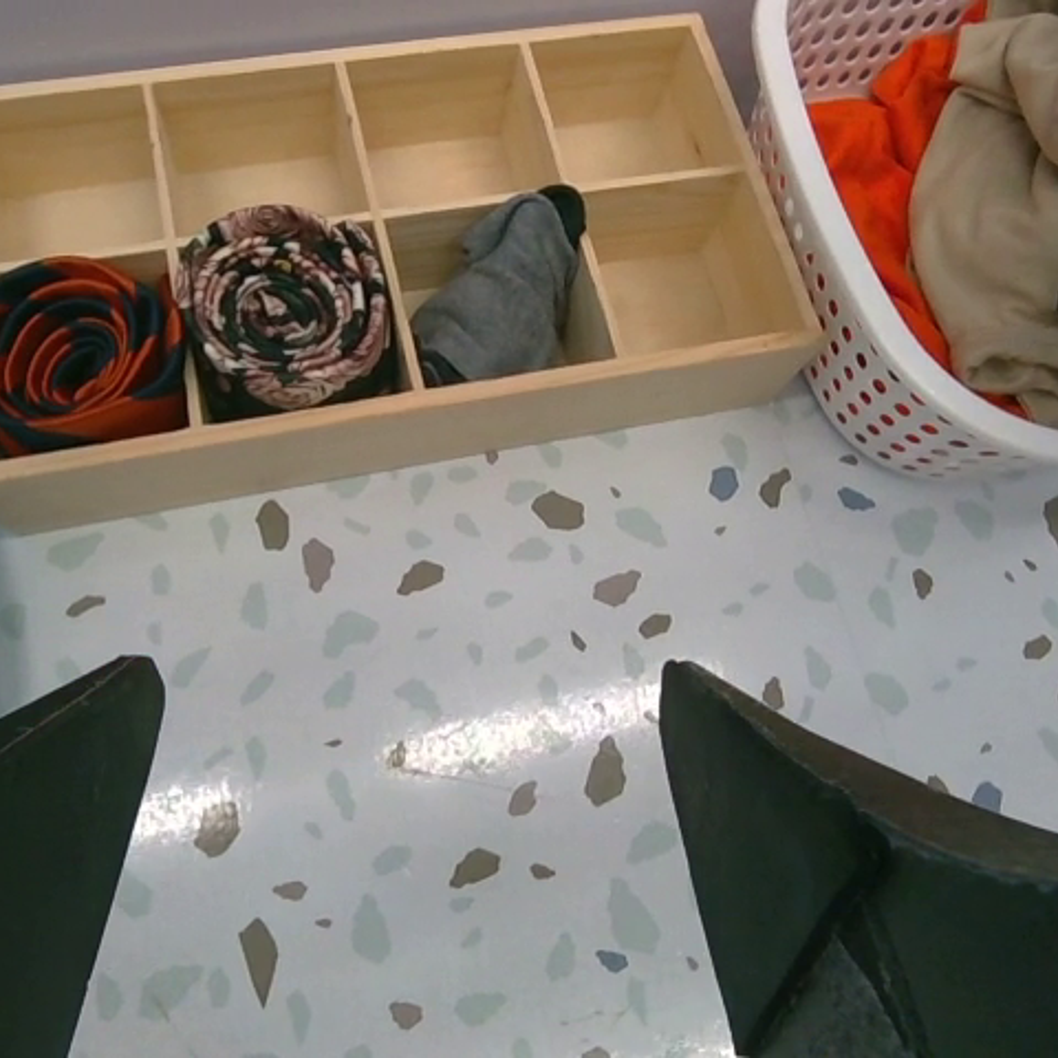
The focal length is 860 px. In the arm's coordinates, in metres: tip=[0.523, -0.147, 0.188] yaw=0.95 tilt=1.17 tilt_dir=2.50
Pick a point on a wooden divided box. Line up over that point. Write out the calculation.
Wooden divided box: pixel (400, 137)
Spot straight below the gripper: (398, 757)
Error right in the picture ~ -0.006 m
Error up in the picture ~ 0.264 m
Picture right, in the arm's axes = (cos(yaw), sin(yaw)) = (cos(0.95), sin(0.95)) = (0.582, 0.813)
Picture up, in the arm's axes = (-sin(yaw), cos(yaw)) = (-0.813, 0.582)
Move = error right * picture right + error up * picture up = -0.006 * (0.582, 0.813) + 0.264 * (-0.813, 0.582) = (-0.218, 0.149) m
Goal = tip + move = (0.523, -0.147) + (-0.218, 0.149) = (0.305, 0.002) m
Distance to move = sqrt((-0.218)**2 + 0.149**2) = 0.264 m
Lined up before the move (within 0.02 m)? 0.264 >= 0.02, so no
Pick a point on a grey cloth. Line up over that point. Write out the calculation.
Grey cloth: pixel (497, 318)
Spot straight below the gripper: (398, 757)
Error right in the picture ~ 0.033 m
Error up in the picture ~ 0.154 m
Picture right, in the arm's axes = (cos(yaw), sin(yaw)) = (cos(0.95), sin(0.95)) = (0.582, 0.813)
Picture up, in the arm's axes = (-sin(yaw), cos(yaw)) = (-0.813, 0.582)
Move = error right * picture right + error up * picture up = 0.033 * (0.582, 0.813) + 0.154 * (-0.813, 0.582) = (-0.106, 0.116) m
Goal = tip + move = (0.523, -0.147) + (-0.106, 0.116) = (0.417, -0.031) m
Distance to move = sqrt((-0.106)**2 + 0.116**2) = 0.157 m
Lined up before the move (within 0.02 m)? 0.157 >= 0.02, so no
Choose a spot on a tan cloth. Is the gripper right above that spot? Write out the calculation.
Tan cloth: pixel (1041, 126)
Spot straight below the gripper: (398, 757)
Error right in the picture ~ 0.234 m
Error up in the picture ~ 0.224 m
Picture right, in the arm's axes = (cos(yaw), sin(yaw)) = (cos(0.95), sin(0.95)) = (0.582, 0.813)
Picture up, in the arm's axes = (-sin(yaw), cos(yaw)) = (-0.813, 0.582)
Move = error right * picture right + error up * picture up = 0.234 * (0.582, 0.813) + 0.224 * (-0.813, 0.582) = (-0.046, 0.321) m
Goal = tip + move = (0.523, -0.147) + (-0.046, 0.321) = (0.477, 0.174) m
Distance to move = sqrt((-0.046)**2 + 0.321**2) = 0.324 m
Lined up (within 0.02 m)? 0.324 >= 0.02, so no
